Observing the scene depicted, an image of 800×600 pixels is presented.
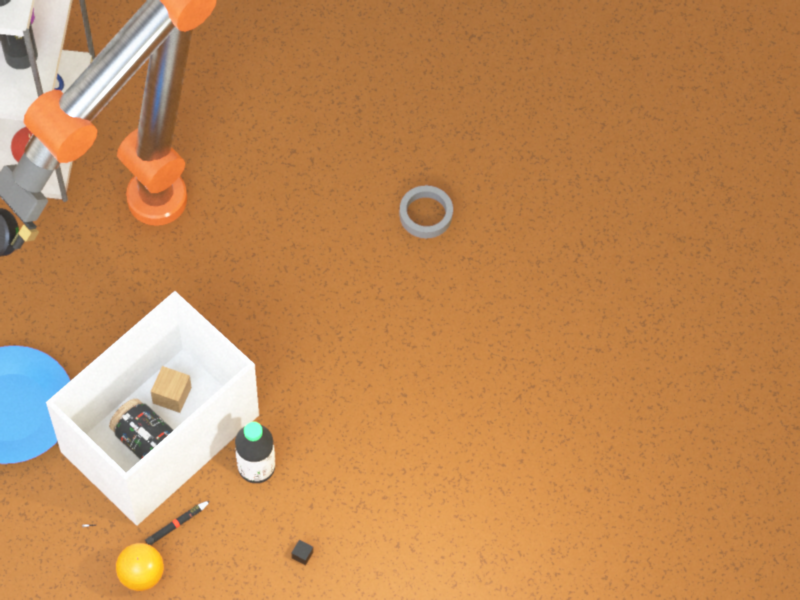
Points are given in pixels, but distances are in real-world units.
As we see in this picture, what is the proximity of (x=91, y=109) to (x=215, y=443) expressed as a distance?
25.45 inches

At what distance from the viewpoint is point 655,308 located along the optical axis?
4.207 meters

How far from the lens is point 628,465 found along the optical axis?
4.066 m

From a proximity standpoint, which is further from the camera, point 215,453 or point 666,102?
point 666,102

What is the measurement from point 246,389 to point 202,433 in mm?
109

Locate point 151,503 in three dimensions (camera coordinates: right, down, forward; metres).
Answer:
(-0.438, 0.358, 3.976)

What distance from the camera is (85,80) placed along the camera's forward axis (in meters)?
3.786

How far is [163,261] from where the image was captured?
423.1 cm

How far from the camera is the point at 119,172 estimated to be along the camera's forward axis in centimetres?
431.4

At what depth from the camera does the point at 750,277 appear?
4240mm

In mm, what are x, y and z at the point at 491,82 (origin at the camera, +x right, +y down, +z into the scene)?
(179, -426, 4420)

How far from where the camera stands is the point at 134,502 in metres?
3.907

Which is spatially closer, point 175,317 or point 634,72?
point 175,317

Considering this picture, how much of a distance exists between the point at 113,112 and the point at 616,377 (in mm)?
1102

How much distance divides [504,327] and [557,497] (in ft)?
1.140

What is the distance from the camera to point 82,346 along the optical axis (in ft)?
13.613
